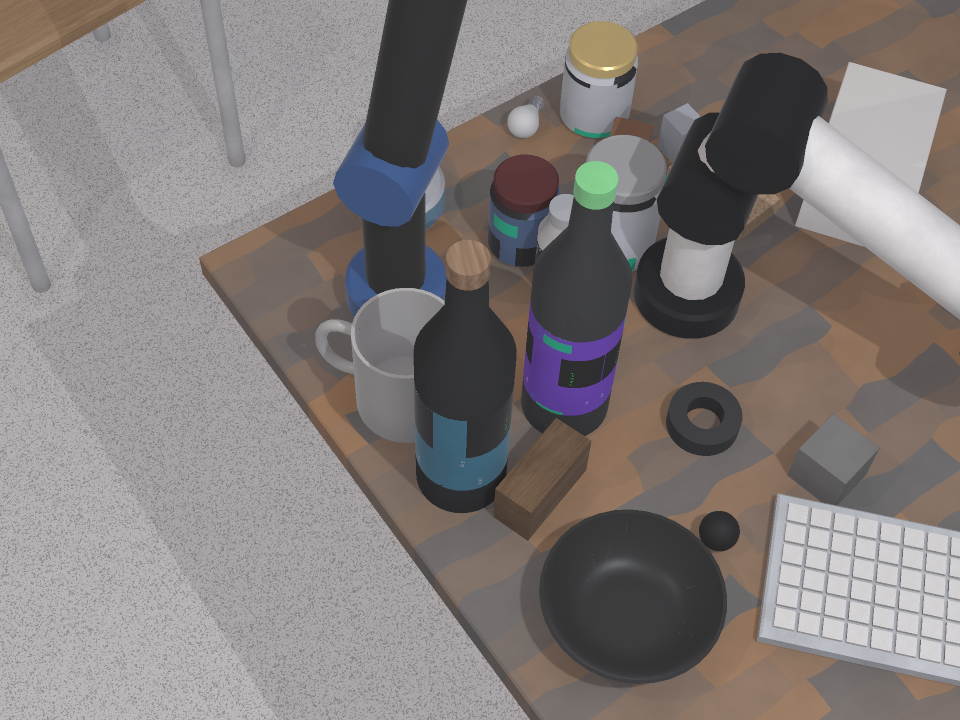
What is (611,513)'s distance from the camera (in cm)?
117.7

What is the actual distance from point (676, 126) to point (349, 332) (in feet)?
1.313

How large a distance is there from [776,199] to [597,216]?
395 millimetres

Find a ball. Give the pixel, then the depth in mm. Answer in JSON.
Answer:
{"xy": [719, 531], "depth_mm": 1180}

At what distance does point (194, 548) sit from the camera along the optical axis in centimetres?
204.3

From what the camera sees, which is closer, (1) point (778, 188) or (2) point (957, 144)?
(1) point (778, 188)

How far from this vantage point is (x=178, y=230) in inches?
92.24

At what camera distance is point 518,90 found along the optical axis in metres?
2.526

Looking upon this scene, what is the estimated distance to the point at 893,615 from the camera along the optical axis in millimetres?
1160

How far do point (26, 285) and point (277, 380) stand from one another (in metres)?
0.433

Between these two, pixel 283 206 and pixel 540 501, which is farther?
pixel 283 206

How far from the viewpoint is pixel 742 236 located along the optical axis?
1376mm

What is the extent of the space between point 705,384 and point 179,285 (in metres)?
1.219

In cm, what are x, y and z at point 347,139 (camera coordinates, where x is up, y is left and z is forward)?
(36.8, 22.1, 245.6)

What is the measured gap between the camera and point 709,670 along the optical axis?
3.768 ft

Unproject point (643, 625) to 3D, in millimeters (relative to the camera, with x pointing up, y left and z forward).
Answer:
(-210, -129, 1163)

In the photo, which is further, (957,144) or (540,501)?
(957,144)

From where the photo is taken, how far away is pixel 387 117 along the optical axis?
109.2 centimetres
